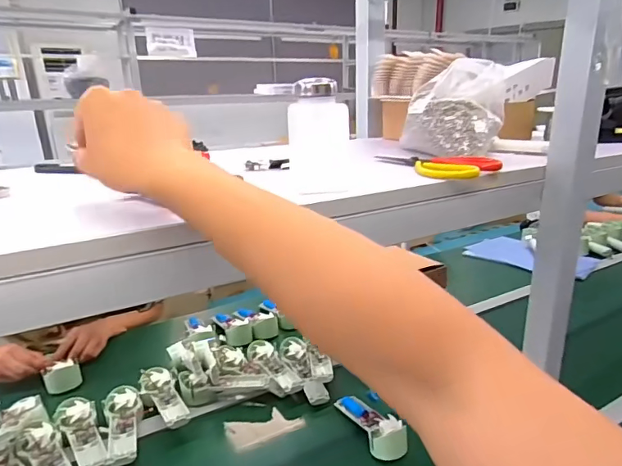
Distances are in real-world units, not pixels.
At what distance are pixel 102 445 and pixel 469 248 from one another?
125.4 centimetres

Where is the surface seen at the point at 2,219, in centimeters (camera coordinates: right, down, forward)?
(-25.7, -1.0, 41.6)

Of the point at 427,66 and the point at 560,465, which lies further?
the point at 427,66

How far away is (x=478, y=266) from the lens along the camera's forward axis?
1581mm

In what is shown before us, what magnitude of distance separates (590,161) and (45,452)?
0.907m

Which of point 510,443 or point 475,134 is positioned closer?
point 510,443

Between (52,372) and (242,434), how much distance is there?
0.438 metres

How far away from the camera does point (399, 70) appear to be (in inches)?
31.13

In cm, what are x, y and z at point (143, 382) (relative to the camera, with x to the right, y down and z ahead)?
(-31.9, 28.7, 91.7)

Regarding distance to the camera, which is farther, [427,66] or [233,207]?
[427,66]

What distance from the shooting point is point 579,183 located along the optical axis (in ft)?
1.767

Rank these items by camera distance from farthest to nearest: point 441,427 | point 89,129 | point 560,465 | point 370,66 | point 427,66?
1. point 370,66
2. point 427,66
3. point 89,129
4. point 441,427
5. point 560,465

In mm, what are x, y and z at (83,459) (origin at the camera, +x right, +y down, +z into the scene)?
(-359, 361, 763)

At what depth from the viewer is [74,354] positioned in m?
1.058

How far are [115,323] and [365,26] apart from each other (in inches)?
35.40

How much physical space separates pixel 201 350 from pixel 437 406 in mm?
822

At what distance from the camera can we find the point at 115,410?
0.861 meters

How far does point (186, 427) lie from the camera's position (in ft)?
2.753

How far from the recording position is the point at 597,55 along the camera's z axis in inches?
19.44

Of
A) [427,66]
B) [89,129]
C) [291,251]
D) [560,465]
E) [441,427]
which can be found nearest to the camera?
[560,465]

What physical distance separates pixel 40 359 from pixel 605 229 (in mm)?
1802

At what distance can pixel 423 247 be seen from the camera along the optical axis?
2.087 meters

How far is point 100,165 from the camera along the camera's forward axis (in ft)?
1.251
